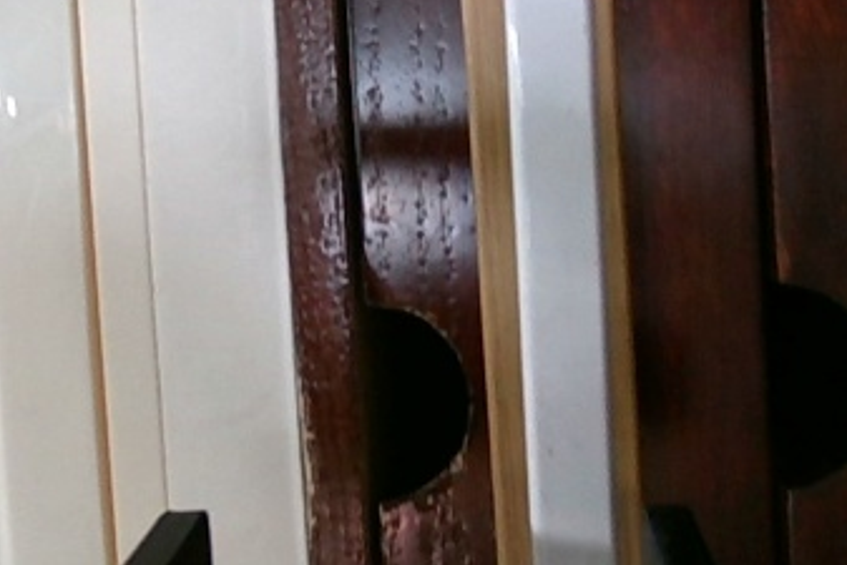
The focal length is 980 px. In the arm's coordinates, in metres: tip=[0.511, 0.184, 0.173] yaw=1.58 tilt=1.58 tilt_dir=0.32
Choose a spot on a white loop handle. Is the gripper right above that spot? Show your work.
White loop handle: pixel (569, 320)
Going straight down, the gripper lands at: (551, 488)
Error right in the image ≈ -0.027 m
Error up in the image ≈ -0.010 m (measured in the arm's xy plane; from this camera angle, the point appears above the landing spot)
Image right, in the arm's axes = (cos(yaw), sin(yaw)) = (cos(1.58), sin(1.58)) = (-0.009, 1.000)
Image up, in the arm's axes = (-sin(yaw), cos(yaw)) = (-1.000, -0.009)
Move = error right × image right + error up × image up = -0.027 × (-0.009, 1.000) + (-0.010) × (-1.000, -0.009) = (0.010, -0.027) m
Target = tip + move = (0.511, 0.184) + (0.010, -0.027) = (0.521, 0.157) m
Length of the move = √(0.010² + (-0.027)²) = 0.029 m
Lined up (within 0.02 m)? 0.029 ≥ 0.02, so no
